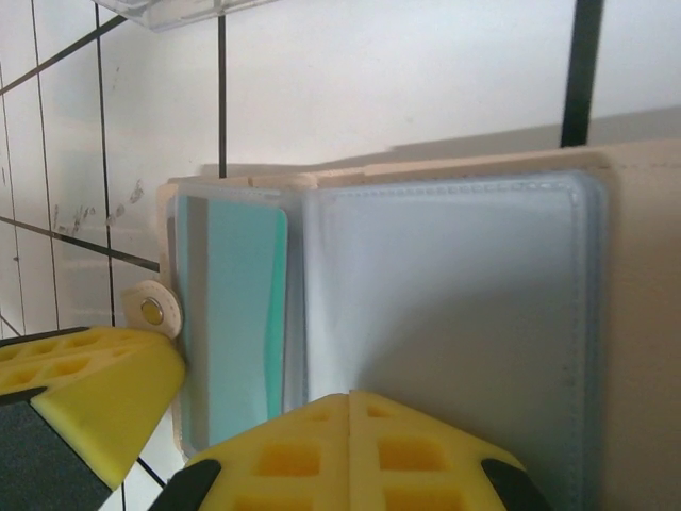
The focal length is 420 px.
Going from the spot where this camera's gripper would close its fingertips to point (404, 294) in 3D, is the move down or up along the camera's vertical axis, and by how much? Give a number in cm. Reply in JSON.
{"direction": "up", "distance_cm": 2.8}

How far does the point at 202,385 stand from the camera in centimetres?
13.7

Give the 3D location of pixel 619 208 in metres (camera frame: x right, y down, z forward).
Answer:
(0.042, -0.008, 0.063)

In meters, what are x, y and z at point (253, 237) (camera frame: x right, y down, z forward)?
(-0.022, -0.006, 0.109)

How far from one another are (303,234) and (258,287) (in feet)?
0.068

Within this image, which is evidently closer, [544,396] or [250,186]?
[544,396]

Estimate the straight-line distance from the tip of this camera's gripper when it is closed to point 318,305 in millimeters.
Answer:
26

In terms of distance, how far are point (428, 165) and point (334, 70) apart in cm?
3.5

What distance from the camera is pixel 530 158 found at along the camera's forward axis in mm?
71

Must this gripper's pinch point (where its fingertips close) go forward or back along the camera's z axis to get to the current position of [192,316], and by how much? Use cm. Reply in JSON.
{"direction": "forward", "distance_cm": 4.3}

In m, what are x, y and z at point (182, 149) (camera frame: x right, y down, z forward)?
(-0.055, -0.039, 0.147)

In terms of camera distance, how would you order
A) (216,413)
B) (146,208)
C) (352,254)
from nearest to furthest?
(352,254) < (216,413) < (146,208)

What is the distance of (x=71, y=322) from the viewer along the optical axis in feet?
0.846

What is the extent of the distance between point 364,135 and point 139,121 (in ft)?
0.384

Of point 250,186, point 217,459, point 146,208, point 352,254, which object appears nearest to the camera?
point 217,459

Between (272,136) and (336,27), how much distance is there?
32 mm

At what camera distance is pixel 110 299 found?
0.688 feet

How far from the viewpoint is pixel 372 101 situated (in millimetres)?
91

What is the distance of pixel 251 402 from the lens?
4.64 inches

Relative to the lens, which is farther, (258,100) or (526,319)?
(258,100)

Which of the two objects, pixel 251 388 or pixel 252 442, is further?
pixel 251 388

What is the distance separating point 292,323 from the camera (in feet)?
0.343

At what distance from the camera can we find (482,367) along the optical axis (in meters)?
0.073

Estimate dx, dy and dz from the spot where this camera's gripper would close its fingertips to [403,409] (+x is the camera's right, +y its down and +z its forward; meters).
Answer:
(0.010, -0.006, -0.013)

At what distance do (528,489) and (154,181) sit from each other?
0.520ft

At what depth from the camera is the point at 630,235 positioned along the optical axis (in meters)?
0.062

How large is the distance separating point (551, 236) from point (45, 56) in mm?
293
